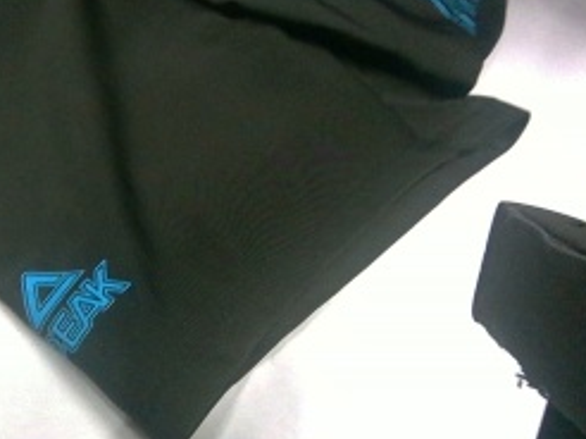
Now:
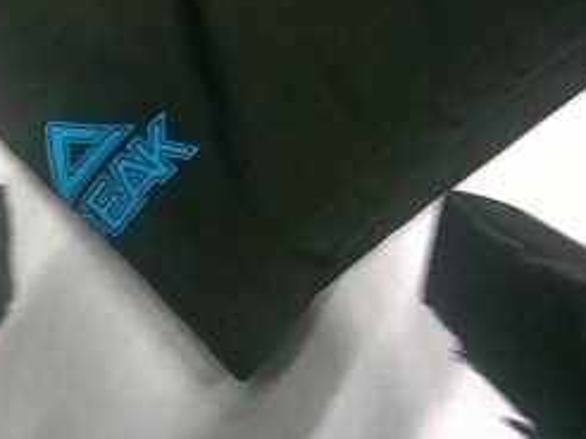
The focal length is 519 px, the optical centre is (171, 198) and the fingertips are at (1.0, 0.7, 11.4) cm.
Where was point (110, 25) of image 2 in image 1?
[67, 196]
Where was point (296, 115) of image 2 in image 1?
[205, 252]
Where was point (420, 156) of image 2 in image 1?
[301, 276]
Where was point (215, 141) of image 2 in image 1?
[143, 277]
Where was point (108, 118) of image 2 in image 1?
[66, 266]
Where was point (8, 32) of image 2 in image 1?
out of view
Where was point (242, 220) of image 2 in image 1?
[166, 334]
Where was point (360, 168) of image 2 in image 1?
[256, 288]
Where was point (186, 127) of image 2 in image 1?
[122, 268]
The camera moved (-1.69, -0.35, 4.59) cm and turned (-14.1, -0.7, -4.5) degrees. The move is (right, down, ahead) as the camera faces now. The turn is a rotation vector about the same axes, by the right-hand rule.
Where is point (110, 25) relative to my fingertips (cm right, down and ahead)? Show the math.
Match in image 1: (67, 196)
Lens distortion: small
Without the rotation = (67, 196) rotated by (14.1, 0.7, 4.5) degrees = (76, 57)
Shift in x = 76 - 110 = -34 px
Pixels from centre = 76 - 171 = -95 px
Depth = (focal length · move right - pixels from centre · move ahead) / shift = (519 · (-1.69) - (-95) · 4.59) / (-34) = (-877.11 - (-436.05)) / (-34) = -441.06 / (-34) = 13.0 cm
Right of the camera = (x - centre x) · depth / focal length = (110 - 171) · 13.0 / 519 = -1.5 cm
Down from the camera = (y - centre y) · depth / focal length = (25 - 198) · 13.0 / 519 = -4.3 cm
Offset = (right, down, depth) - fingertips = (-1.5, -4.3, 13.0) - (1.0, 0.7, 11.4) = (-2.5, -5.0, 1.6) cm
Is that point where the fingertips would close? no
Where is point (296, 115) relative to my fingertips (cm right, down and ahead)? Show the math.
Match in image 1: (205, 252)
Lens distortion: small
Without the rotation = (205, 252) rotated by (14.1, 0.7, 4.5) degrees = (212, 126)
Shift in x = 212 - 296 = -84 px
Pixels from centre = 212 - 171 = 41 px
Depth = (focal length · move right - pixels from centre · move ahead) / shift = (519 · (-1.69) - 41 · 4.59) / (-84) = (-877.11 - 188.19) / (-84) = -1065.3 / (-84) = 12.7 cm
Right of the camera = (x - centre x) · depth / focal length = (296 - 171) · 12.7 / 519 = 3.1 cm
Down from the camera = (y - centre y) · depth / focal length = (115 - 198) · 12.7 / 519 = -2.0 cm
Offset = (right, down, depth) - fingertips = (3.1, -2.0, 12.7) - (1.0, 0.7, 11.4) = (2.1, -2.7, 1.3) cm
Is that point where the fingertips would close? no
